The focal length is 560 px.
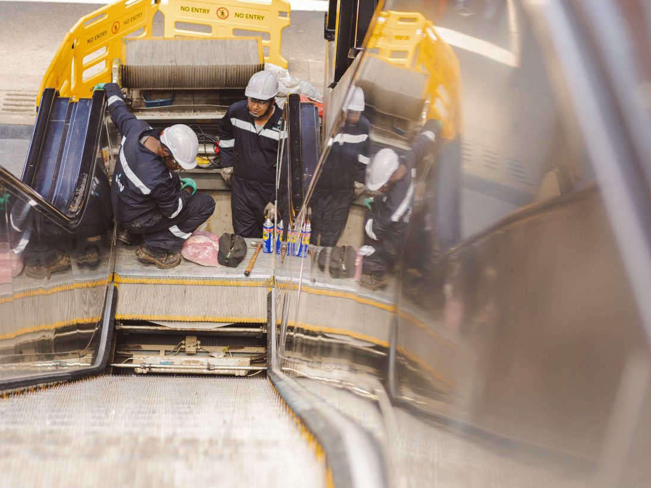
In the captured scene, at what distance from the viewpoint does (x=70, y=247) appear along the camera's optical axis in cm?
321

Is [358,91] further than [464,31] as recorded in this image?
Yes

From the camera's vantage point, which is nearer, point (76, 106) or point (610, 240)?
point (610, 240)

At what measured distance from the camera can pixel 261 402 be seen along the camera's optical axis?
213 centimetres

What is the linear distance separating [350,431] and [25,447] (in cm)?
75

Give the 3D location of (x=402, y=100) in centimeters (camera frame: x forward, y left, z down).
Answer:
(170, -23, -43)

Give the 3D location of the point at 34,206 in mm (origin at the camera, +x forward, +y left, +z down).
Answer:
(2692, 1400, -180)

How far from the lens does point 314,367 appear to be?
2.43 m

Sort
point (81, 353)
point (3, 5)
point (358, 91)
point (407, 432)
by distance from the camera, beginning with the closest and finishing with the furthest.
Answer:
point (407, 432)
point (358, 91)
point (81, 353)
point (3, 5)

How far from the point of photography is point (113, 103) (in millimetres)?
4188

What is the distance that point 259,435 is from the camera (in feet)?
4.93

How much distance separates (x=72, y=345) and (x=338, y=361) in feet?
6.63

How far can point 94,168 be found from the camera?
3602 millimetres

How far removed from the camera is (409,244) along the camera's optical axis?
141cm

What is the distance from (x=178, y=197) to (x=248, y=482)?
305 centimetres

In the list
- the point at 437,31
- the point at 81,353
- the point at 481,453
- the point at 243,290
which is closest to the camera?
the point at 481,453

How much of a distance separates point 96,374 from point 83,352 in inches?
6.5

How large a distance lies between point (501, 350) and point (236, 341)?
3562 mm

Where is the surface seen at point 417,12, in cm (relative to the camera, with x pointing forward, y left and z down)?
(188, -31, -77)

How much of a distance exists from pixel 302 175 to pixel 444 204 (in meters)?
2.83

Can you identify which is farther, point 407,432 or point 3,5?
point 3,5

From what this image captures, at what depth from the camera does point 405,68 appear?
5.95ft

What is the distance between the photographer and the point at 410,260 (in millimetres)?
1385
